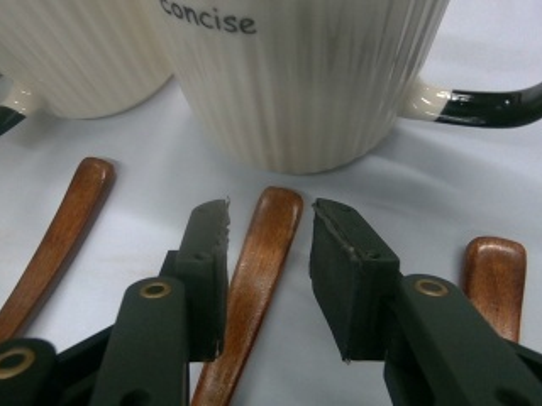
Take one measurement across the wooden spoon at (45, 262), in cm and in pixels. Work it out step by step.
Actual size ~ 1.3 cm
Opposite edges: (33, 256), (63, 272)
Size in pixels = sqrt((63 - 33)**2 + (272 - 256)**2) = 34 px
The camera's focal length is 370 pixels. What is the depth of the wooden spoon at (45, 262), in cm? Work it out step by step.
Distance = focal length * actual size / size in pixels = 370 * 1.3 / 34 = 14.1 cm
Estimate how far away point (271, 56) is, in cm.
8.1
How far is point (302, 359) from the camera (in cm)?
11.4
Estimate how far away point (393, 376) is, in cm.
6.6
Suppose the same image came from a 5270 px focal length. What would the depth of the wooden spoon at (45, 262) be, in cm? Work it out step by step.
Distance = focal length * actual size / size in pixels = 5270 * 1.3 / 34 = 201.5 cm
